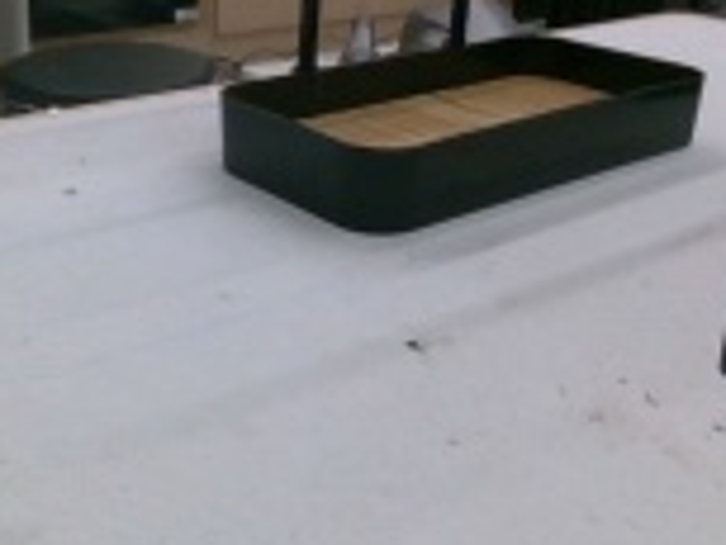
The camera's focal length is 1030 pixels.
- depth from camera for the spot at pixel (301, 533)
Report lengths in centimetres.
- 21 cm
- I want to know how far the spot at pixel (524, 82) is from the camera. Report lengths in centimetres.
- 53 cm
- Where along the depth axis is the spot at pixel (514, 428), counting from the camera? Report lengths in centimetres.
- 26 cm
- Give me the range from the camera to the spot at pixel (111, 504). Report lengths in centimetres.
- 22 cm
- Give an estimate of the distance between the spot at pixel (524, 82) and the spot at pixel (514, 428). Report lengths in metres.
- 0.30 m
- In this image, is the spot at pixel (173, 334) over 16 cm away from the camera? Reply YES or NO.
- YES
